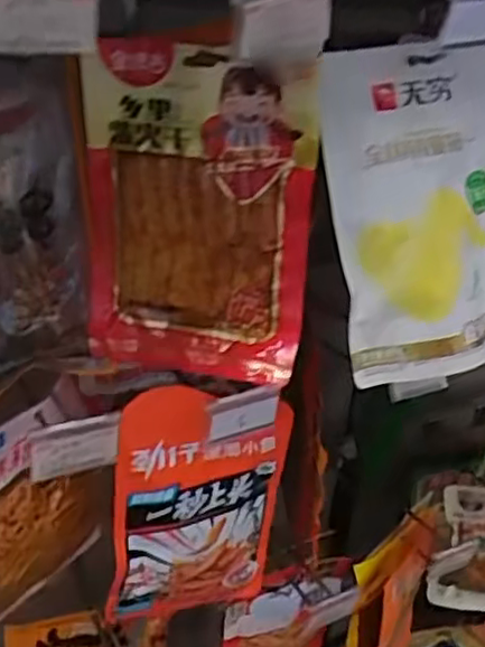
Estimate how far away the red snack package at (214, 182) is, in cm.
53.4
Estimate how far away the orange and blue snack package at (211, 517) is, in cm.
63.0
